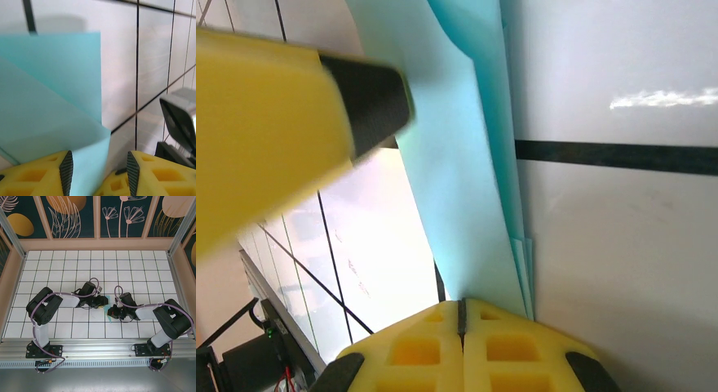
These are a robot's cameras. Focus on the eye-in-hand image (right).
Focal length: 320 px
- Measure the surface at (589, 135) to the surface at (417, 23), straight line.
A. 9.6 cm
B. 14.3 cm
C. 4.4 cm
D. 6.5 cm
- C. 4.4 cm
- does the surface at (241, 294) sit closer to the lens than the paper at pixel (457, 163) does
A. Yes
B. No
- B. No
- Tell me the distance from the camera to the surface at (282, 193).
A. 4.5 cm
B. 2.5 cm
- A. 4.5 cm
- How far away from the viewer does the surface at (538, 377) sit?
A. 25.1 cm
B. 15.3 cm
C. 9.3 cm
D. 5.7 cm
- D. 5.7 cm
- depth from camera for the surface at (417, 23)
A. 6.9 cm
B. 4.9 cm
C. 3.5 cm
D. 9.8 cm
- A. 6.9 cm
